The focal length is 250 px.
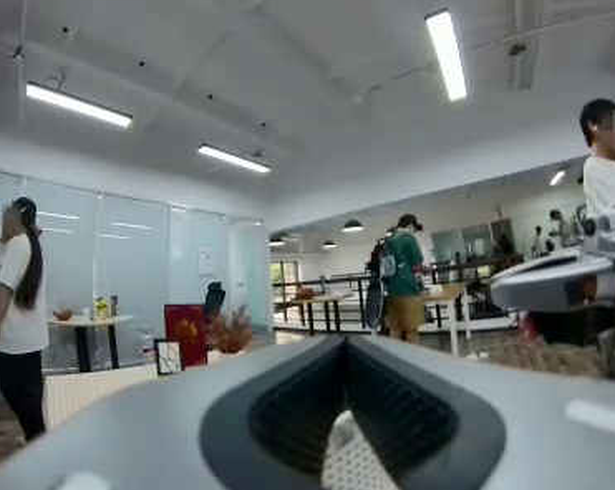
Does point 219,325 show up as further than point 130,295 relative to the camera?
No

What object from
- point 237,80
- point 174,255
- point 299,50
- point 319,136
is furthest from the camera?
point 319,136

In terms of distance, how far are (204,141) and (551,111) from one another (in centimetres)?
581.9

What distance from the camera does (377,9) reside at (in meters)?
1.921

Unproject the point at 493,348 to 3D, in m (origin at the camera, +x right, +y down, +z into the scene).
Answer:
(2.021, 1.232, 2.303)

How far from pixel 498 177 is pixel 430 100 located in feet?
5.583

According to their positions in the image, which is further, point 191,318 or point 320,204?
point 320,204

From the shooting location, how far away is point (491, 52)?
2134 mm

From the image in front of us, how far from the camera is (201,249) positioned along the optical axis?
4.227 meters

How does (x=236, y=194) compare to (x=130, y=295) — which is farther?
(x=236, y=194)

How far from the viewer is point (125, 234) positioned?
10.826 feet

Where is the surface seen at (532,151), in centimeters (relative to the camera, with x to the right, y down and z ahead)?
(320.1, -125.5, 256.8)

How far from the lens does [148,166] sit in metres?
3.652

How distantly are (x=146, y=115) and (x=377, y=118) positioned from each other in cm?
388.0

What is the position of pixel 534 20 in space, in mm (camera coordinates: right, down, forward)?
(2443, -2392, 1387)

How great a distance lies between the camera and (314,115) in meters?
3.930

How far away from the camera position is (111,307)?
277.9 centimetres

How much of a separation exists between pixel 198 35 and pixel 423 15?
8.475 ft

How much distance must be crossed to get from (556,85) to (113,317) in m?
6.826

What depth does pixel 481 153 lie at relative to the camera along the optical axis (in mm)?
3053

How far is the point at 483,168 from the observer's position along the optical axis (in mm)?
3055

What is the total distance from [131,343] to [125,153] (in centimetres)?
280.8

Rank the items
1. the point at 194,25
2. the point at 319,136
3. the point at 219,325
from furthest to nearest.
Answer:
the point at 319,136
the point at 194,25
the point at 219,325
